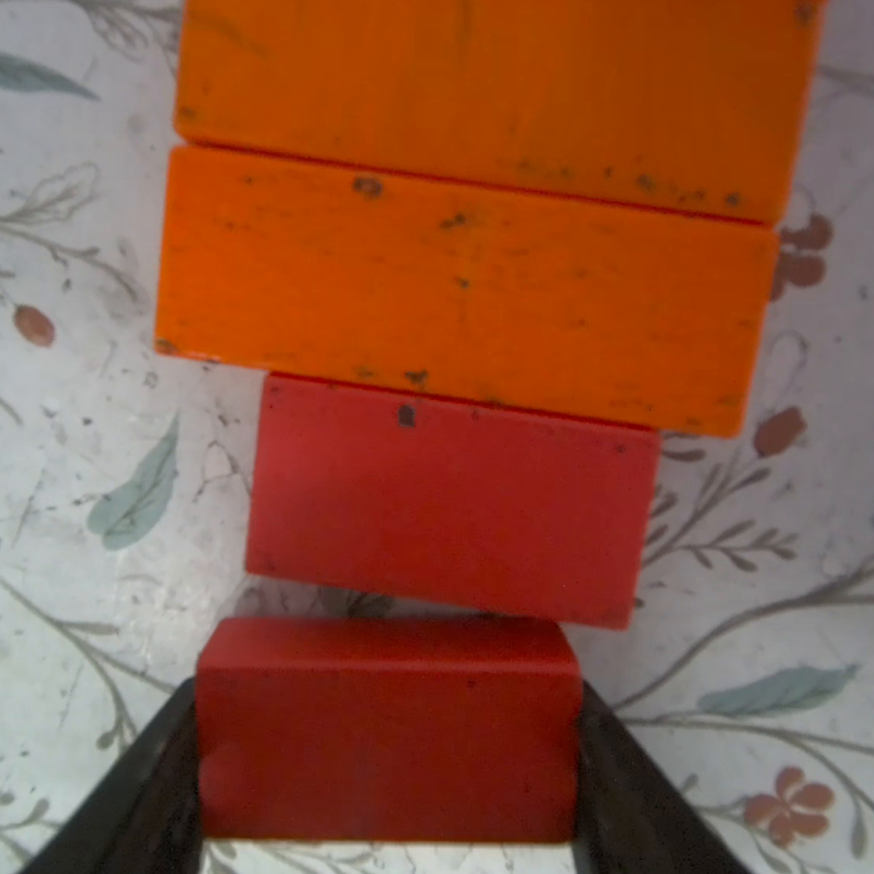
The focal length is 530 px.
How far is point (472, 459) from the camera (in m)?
0.080
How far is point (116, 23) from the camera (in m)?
0.089
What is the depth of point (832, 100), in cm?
8.6
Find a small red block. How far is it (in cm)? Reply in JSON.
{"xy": [385, 732], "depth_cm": 8.2}
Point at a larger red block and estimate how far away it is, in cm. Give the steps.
Position in the image: (448, 505)
Opposite edges: (254, 474), (645, 531)
Apparent size = √((645 − 254)² + (531 − 474)²) = 395 px
Real size ≈ 6.0 cm
Depth = focal length × real size / apparent size = 530 × 6.0 / 395 = 8.1 cm
